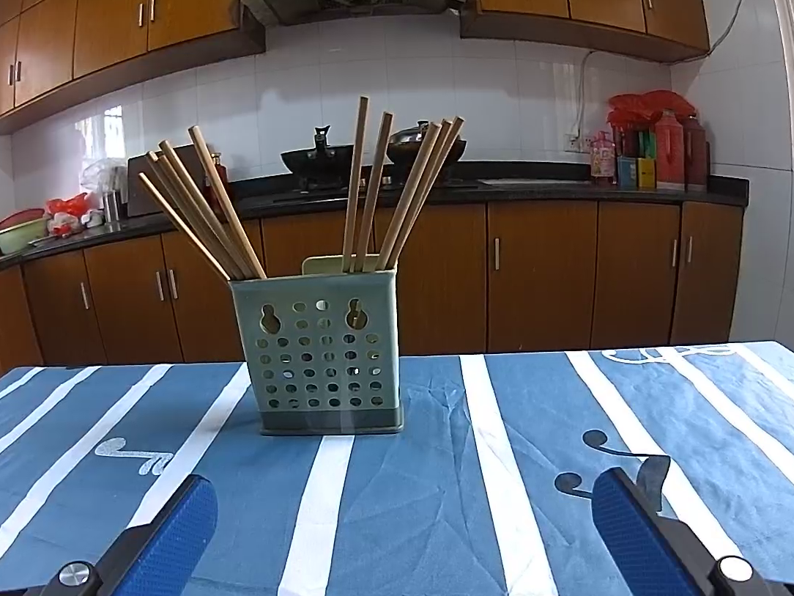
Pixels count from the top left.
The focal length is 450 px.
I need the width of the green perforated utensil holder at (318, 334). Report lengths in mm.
128 mm

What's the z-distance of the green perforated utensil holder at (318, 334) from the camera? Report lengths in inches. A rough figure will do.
14 in

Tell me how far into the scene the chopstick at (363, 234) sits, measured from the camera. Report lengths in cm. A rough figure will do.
32 cm

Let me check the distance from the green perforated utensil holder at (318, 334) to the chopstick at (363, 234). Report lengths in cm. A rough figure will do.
9 cm

